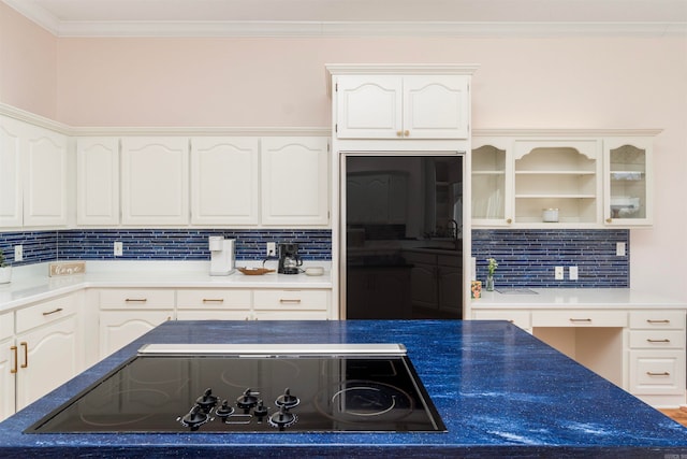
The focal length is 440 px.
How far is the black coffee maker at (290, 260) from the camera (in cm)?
349.8
